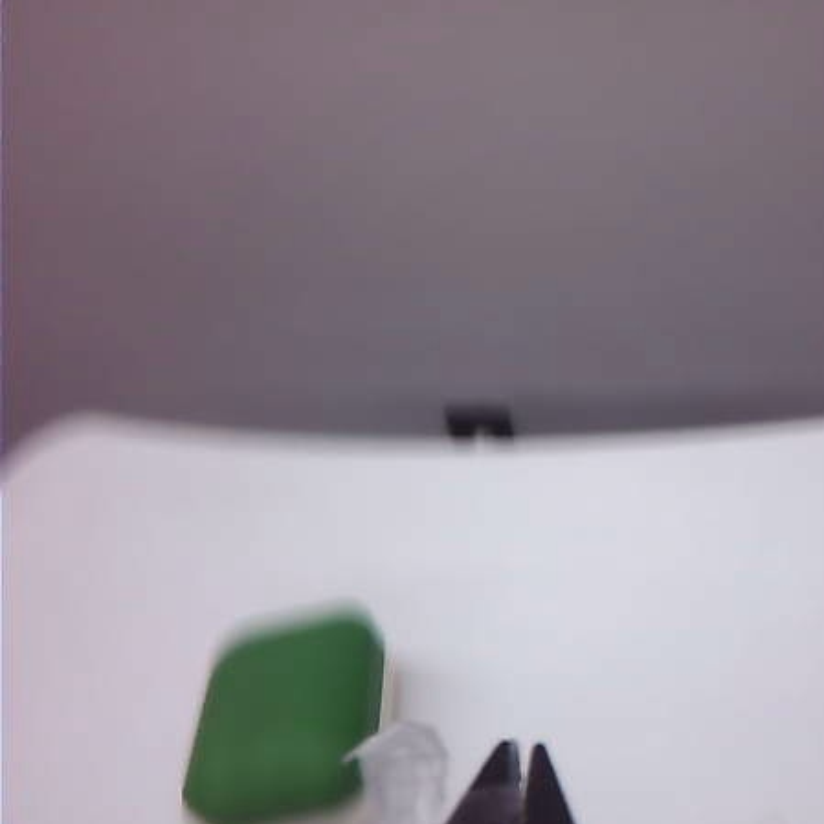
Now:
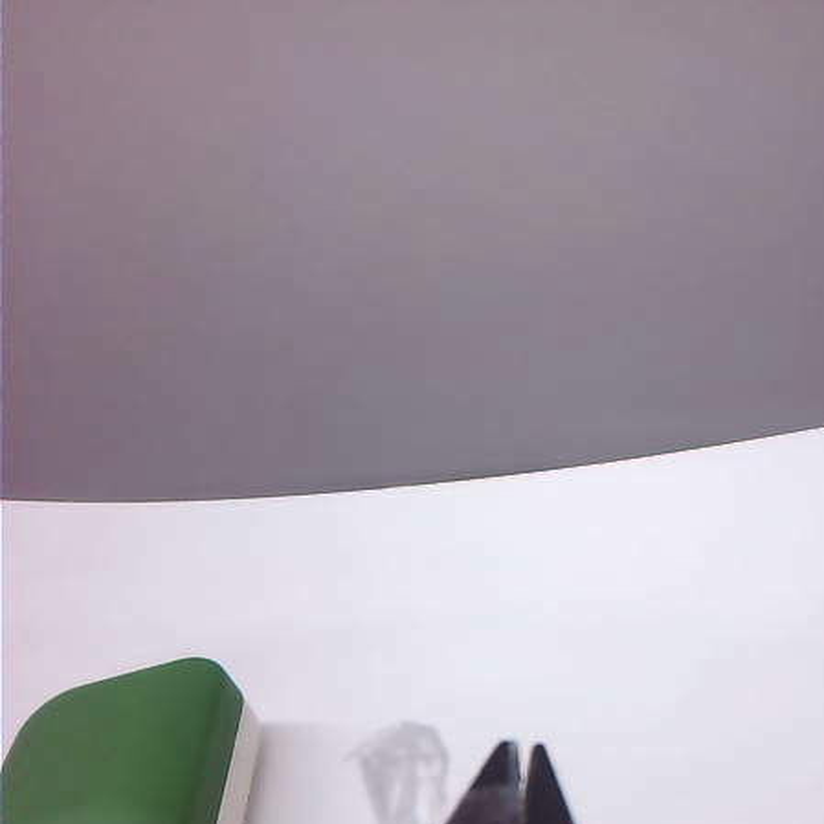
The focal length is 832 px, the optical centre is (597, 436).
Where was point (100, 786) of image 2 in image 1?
[293, 711]
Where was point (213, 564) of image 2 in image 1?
[331, 511]
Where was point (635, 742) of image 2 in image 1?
[697, 692]
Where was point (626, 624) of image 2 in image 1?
[688, 592]
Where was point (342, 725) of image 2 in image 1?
[458, 661]
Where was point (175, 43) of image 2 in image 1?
out of view
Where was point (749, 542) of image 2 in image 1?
[792, 526]
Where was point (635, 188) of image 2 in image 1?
[698, 161]
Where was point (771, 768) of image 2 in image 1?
[805, 720]
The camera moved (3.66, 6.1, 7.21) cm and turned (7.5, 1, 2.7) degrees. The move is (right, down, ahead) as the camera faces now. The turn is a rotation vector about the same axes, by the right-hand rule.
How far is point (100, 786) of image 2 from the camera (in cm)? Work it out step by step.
Same point in image 1: (293, 711)
Lens distortion: small
Without the rotation = (293, 711) rotated by (-7.5, -1, -2.7) degrees = (276, 856)
Parallax in x = 276 - 100 = 176 px
Pixels from centre = 276 - 597 = -321 px
Depth = (focal length * move right - pixels from centre * move ahead) / parallax = (832 * 3.66 - (-321) * 7.21) / 176 = (3045.12 - (-2314.41)) / 176 = 5359.53 / 176 = 30.5 cm
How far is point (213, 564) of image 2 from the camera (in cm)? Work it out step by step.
Same point in image 1: (331, 511)
Lens distortion: small
Without the rotation = (331, 511) rotated by (-7.5, -1, -2.7) degrees = (315, 637)
Parallax in x = 315 - 213 = 102 px
Pixels from centre = 315 - 597 = -282 px
Depth = (focal length * move right - pixels from centre * move ahead) / parallax = (832 * 3.66 - (-282) * 7.21) / 102 = (3045.12 - (-2033.22)) / 102 = 5078.34 / 102 = 49.8 cm
